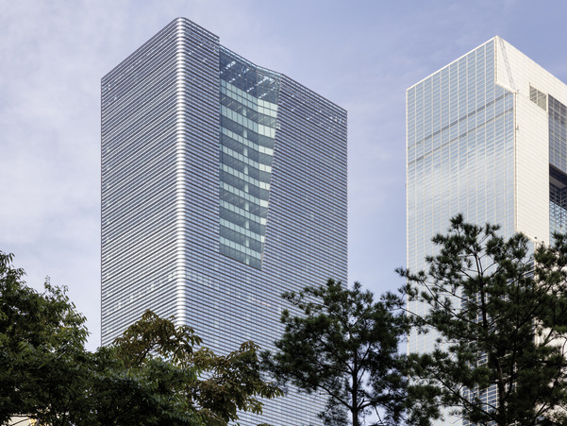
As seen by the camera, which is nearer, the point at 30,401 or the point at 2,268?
the point at 30,401

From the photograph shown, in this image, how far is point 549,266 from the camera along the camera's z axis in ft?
96.0

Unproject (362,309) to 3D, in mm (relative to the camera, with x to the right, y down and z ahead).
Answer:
(2775, 3372, 31102)

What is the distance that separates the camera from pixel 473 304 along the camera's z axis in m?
29.4

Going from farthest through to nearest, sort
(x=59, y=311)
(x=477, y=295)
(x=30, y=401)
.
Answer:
(x=477, y=295) → (x=59, y=311) → (x=30, y=401)

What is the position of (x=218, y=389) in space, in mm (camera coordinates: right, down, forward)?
(-1833, 4968, 24886)

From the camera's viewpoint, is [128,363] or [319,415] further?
[319,415]

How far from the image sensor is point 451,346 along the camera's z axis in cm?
2840

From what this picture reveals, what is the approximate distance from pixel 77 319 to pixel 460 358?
38.5 ft

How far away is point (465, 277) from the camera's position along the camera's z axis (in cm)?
3033

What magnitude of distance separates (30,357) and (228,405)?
6.97 meters

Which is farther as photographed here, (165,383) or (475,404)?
(475,404)

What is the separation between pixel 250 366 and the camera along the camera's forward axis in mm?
27221

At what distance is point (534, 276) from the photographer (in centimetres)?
2948

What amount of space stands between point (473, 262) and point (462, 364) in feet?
13.9

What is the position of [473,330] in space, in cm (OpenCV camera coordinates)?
(611, 377, 2868)

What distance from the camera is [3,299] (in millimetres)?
23532

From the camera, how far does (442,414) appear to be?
30.3 metres

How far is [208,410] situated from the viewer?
24.3 m

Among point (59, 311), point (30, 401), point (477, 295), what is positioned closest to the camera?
point (30, 401)

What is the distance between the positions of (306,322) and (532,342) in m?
7.52

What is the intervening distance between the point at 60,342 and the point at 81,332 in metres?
1.52

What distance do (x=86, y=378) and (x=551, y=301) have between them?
15.1m
